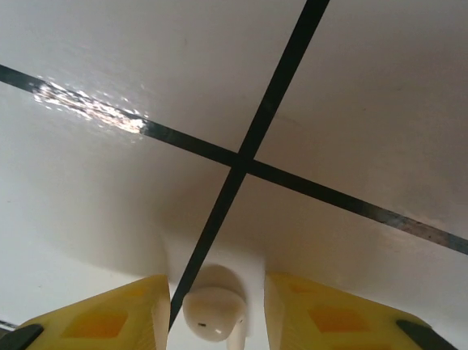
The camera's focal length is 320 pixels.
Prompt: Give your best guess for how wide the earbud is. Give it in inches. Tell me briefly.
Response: The width of the earbud is 0.7 inches.

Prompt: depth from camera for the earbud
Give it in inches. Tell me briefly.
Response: From the lens, the earbud is about 3.7 inches away.

